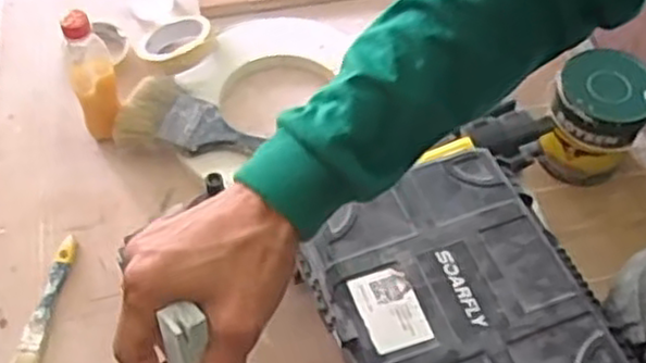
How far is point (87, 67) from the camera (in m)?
0.832
